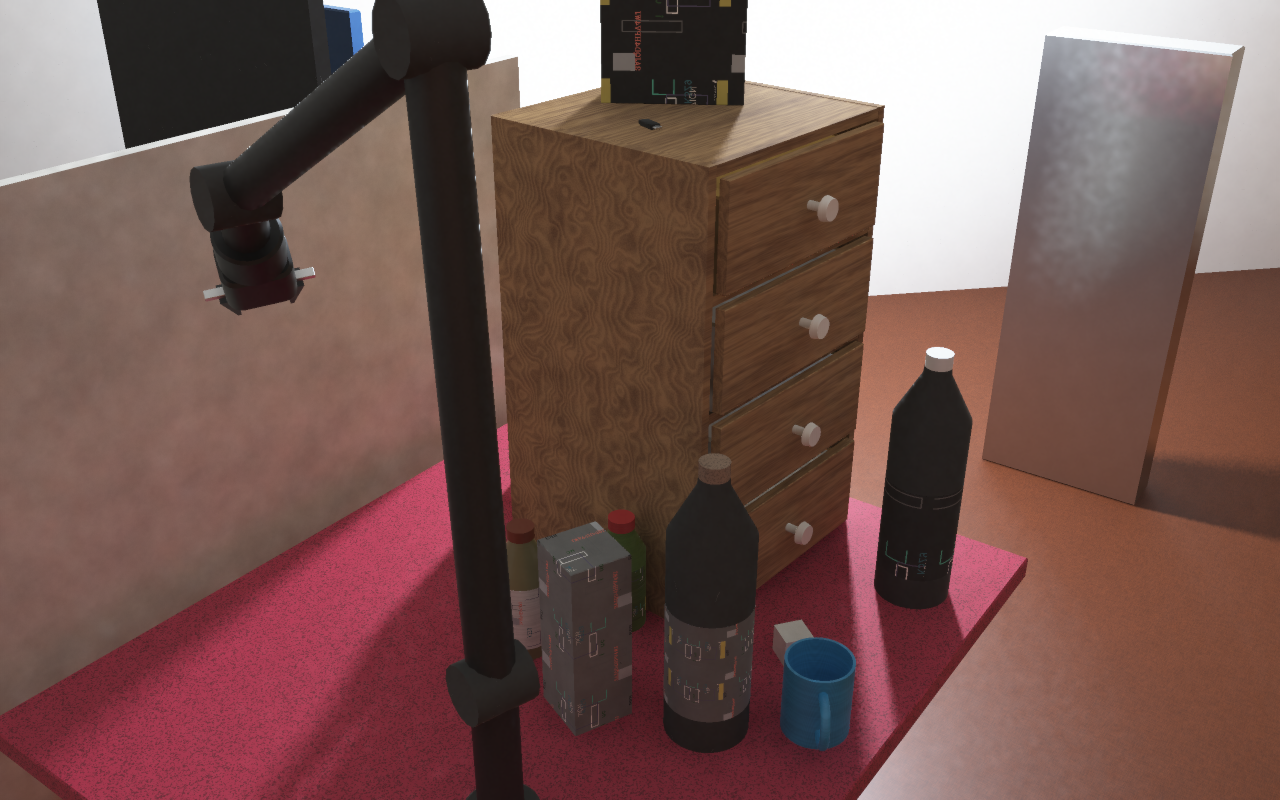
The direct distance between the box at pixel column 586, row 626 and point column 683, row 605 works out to 0.10 m.
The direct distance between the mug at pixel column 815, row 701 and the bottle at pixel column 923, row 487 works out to 0.29 m.
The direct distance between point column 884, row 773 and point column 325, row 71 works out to 1.59 m.
